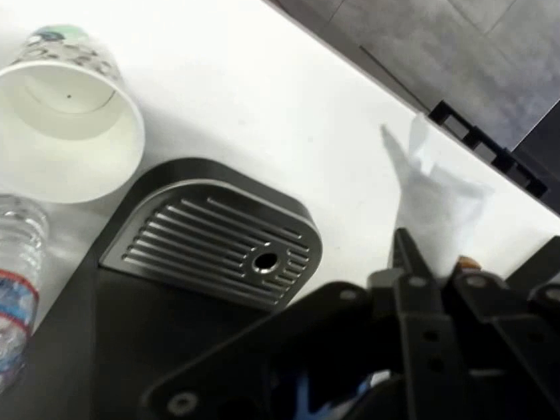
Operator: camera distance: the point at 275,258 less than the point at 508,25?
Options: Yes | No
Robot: Yes
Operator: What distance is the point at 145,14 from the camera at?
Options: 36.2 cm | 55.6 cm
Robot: 36.2 cm
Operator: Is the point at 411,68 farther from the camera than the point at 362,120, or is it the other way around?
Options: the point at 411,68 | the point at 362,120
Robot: the point at 411,68
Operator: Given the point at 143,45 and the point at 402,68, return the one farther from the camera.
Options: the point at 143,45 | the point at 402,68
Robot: the point at 402,68
